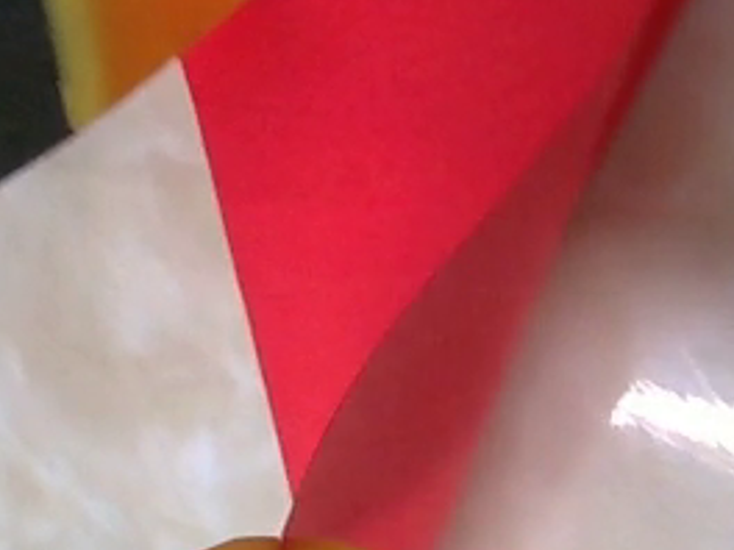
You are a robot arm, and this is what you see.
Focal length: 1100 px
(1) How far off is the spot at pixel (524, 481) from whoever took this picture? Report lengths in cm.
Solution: 13.9 cm
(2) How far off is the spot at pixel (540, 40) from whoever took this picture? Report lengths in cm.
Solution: 12.0 cm
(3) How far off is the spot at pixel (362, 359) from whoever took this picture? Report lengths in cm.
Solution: 15.1 cm
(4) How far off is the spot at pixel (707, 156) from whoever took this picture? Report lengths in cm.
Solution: 11.2 cm
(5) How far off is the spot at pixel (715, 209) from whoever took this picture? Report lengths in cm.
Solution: 11.3 cm
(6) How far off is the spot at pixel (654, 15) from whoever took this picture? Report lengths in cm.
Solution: 11.1 cm
